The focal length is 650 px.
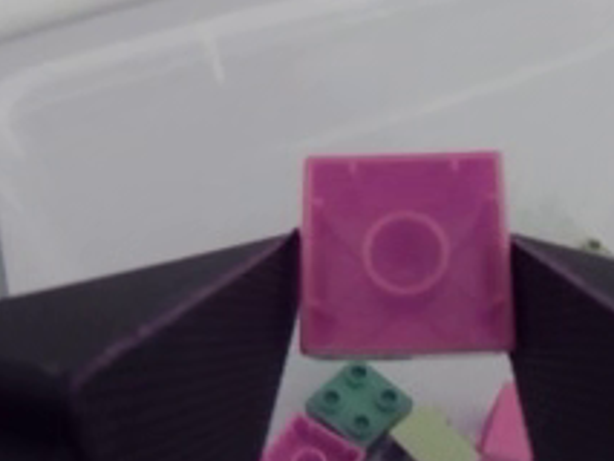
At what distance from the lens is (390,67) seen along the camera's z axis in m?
0.184

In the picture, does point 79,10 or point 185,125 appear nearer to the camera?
point 185,125

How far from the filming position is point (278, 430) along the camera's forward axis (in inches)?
10.71

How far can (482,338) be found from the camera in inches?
3.80

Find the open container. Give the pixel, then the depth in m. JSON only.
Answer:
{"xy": [168, 84], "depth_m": 0.160}

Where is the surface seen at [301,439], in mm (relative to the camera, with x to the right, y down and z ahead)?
(-4, 83, 248)

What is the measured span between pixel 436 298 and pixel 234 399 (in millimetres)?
36

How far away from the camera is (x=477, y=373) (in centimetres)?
28.6

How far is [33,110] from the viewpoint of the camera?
147 millimetres

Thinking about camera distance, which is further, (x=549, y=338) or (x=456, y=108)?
(x=456, y=108)

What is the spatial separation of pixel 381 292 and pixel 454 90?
0.387 feet

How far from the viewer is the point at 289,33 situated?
16.5 centimetres

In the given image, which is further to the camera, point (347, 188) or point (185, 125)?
point (185, 125)

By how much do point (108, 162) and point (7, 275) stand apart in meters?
0.044

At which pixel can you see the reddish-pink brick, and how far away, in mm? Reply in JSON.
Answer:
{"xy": [405, 243], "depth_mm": 100}

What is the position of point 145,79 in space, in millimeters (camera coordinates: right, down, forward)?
(-41, -36, 156)

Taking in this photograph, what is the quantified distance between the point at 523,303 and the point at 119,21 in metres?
0.433

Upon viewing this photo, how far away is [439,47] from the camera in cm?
18.7

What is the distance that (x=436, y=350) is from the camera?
0.321 ft
